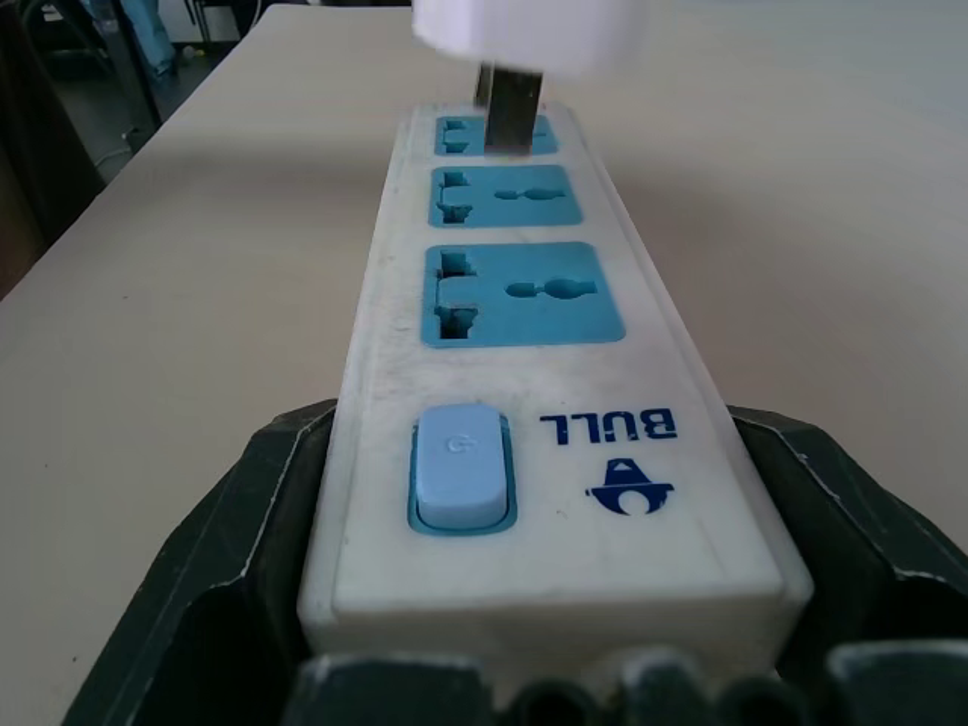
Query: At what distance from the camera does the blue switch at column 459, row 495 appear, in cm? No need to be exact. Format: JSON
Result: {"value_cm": 7}
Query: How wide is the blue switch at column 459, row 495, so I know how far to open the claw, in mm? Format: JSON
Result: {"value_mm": 11}
